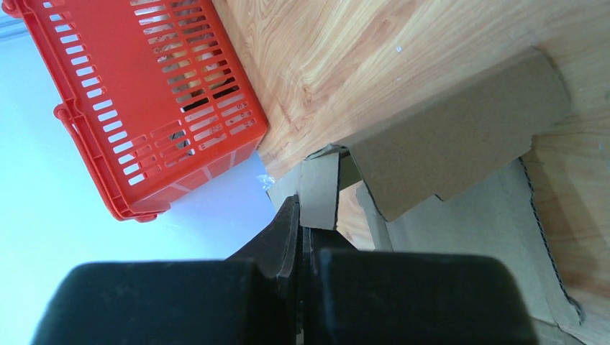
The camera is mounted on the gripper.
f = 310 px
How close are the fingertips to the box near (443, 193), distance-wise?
7.4 cm
